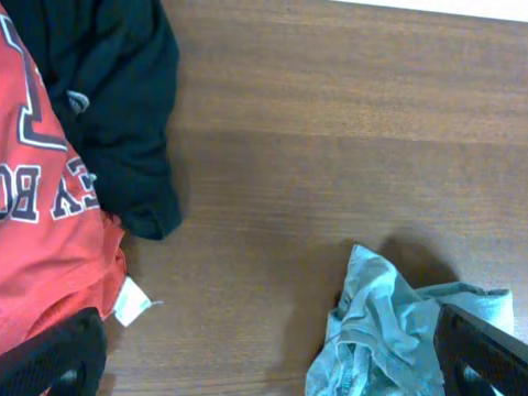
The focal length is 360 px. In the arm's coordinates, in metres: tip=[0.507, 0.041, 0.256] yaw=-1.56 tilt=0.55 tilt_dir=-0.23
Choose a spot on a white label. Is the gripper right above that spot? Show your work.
White label: pixel (133, 303)
Spot straight below the gripper: (233, 252)
Error right in the image ≈ -0.094 m
Error up in the image ≈ -0.047 m
Image right, in the arm's axes = (cos(yaw), sin(yaw)) = (cos(-1.56), sin(-1.56)) = (0.011, -1.000)
Image up, in the arm's axes = (-sin(yaw), cos(yaw)) = (1.000, 0.011)
Move = error right × image right + error up × image up = -0.094 × (0.011, -1.000) + (-0.047) × (1.000, 0.011) = (-0.048, 0.093) m
New position = tip + move = (0.507, 0.041) + (-0.048, 0.093) = (0.459, 0.134) m
Distance to move = √((-0.048)² + 0.093²) = 0.105 m
Lined up (within 0.02 m)? 0.105 ≥ 0.02, so no
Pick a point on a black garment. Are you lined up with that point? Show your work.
Black garment: pixel (99, 42)
Spot straight below the gripper: (233, 252)
Error right in the image ≈ -0.117 m
Error up in the image ≈ 0.179 m
Image right, in the arm's axes = (cos(yaw), sin(yaw)) = (cos(-1.56), sin(-1.56)) = (0.011, -1.000)
Image up, in the arm's axes = (-sin(yaw), cos(yaw)) = (1.000, 0.011)
Move = error right × image right + error up × image up = -0.117 × (0.011, -1.000) + 0.179 × (1.000, 0.011) = (0.178, 0.119) m
New position = tip + move = (0.507, 0.041) + (0.178, 0.119) = (0.685, 0.160) m
Distance to move = √(0.178² + 0.119²) = 0.214 m
Lined up (within 0.02 m)? 0.214 ≥ 0.02, so no
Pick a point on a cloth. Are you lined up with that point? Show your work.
Cloth: pixel (377, 359)
Spot straight below the gripper: (233, 252)
Error right in the image ≈ 0.126 m
Error up in the image ≈ -0.089 m
Image right, in the arm's axes = (cos(yaw), sin(yaw)) = (cos(-1.56), sin(-1.56)) = (0.011, -1.000)
Image up, in the arm's axes = (-sin(yaw), cos(yaw)) = (1.000, 0.011)
Move = error right × image right + error up × image up = 0.126 × (0.011, -1.000) + (-0.089) × (1.000, 0.011) = (-0.088, -0.127) m
New position = tip + move = (0.507, 0.041) + (-0.088, -0.127) = (0.419, -0.086) m
Distance to move = √((-0.088)² + (-0.127)²) = 0.155 m
Lined up (within 0.02 m)? 0.155 ≥ 0.02, so no
